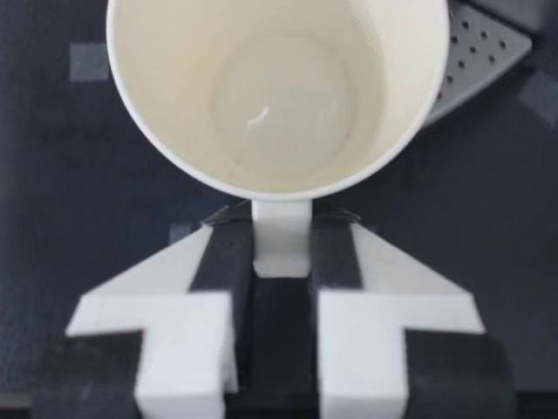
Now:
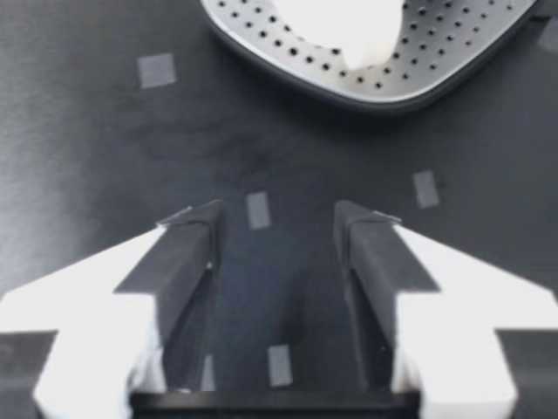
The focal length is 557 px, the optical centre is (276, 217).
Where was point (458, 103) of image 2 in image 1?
[420, 151]
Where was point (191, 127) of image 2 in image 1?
[119, 135]
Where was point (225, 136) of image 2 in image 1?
[156, 151]
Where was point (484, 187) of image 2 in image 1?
[432, 250]
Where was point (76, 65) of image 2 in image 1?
out of view
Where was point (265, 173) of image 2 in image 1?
[195, 200]
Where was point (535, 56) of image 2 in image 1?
[512, 110]
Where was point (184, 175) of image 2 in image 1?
[104, 189]
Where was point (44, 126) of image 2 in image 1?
out of view
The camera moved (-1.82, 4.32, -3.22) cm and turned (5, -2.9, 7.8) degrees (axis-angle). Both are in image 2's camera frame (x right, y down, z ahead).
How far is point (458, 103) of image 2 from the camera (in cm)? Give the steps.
In image 1: (420, 151)
Lens distortion: small
Corrected for the turn = (420, 151) rotated by (-5, 2.9, -7.8) degrees = (442, 178)
Shift in y = 178 - 103 = 75 px
Pixels from centre = 178 - 217 = -39 px
Depth = (focal length * move down - pixels from centre * move ahead) / shift = (557 * 4.32 - (-39) * (-3.22)) / 75 = (2406.24 - 125.58) / 75 = 2280.66 / 75 = 30.4 cm
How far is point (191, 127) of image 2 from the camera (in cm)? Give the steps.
In image 1: (119, 135)
Lens distortion: small
Corrected for the turn = (119, 135) rotated by (-5, 2.9, -7.8) degrees = (144, 204)
Shift in y = 204 - 127 = 77 px
Pixels from centre = 204 - 217 = -13 px
Depth = (focal length * move down - pixels from centre * move ahead) / shift = (557 * 4.32 - (-13) * (-3.22)) / 77 = (2406.24 - 41.86) / 77 = 2364.38 / 77 = 30.7 cm
